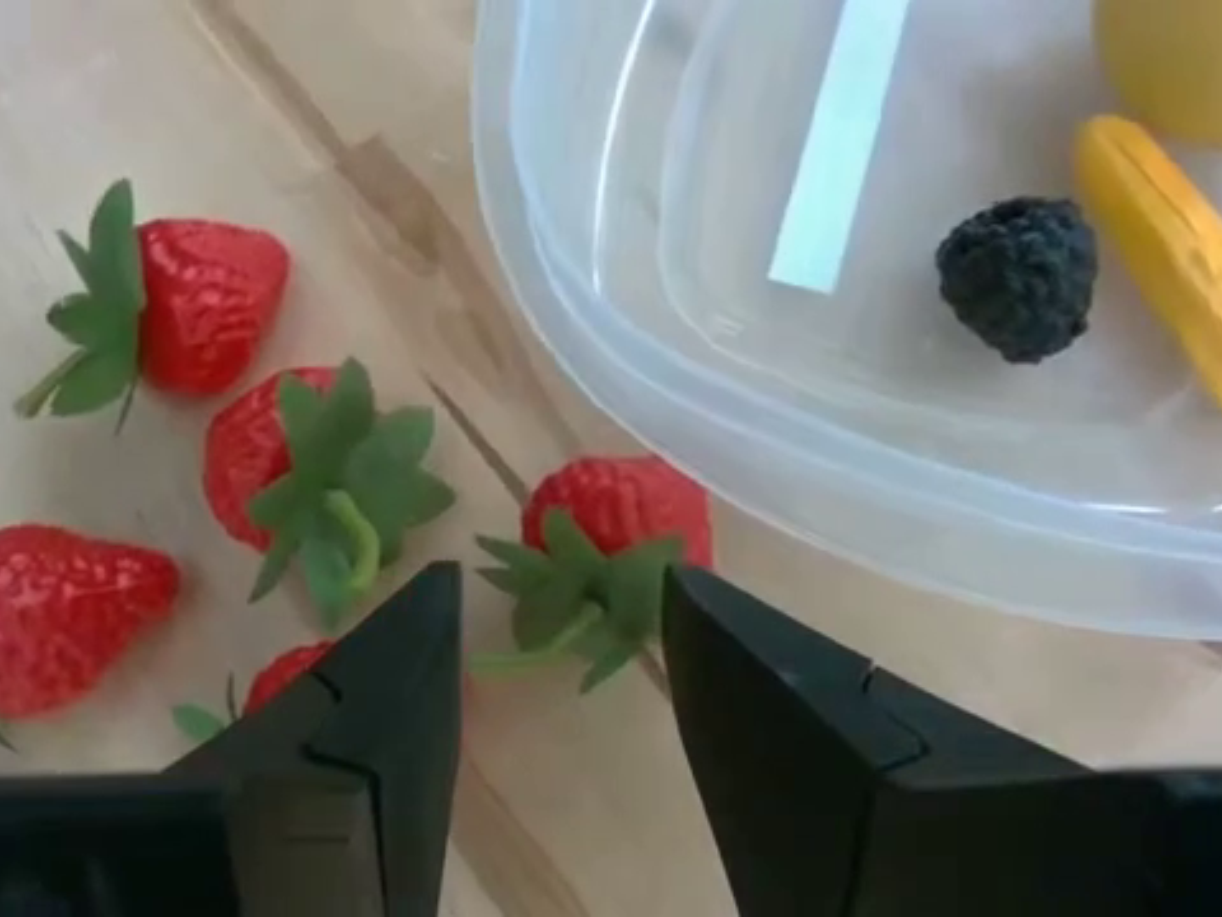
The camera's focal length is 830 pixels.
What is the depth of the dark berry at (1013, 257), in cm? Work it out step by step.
Actual size ≈ 2.7 cm
Edges: (988, 206), (1059, 350)
Size in the image = √((1059 − 988)² + (350 − 206)²) = 161 px
Distance = focal length × actual size / size in the image = 830 × 2.7 / 161 = 13.9 cm
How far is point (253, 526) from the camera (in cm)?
12.9
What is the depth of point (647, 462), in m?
0.134
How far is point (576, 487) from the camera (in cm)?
13.0
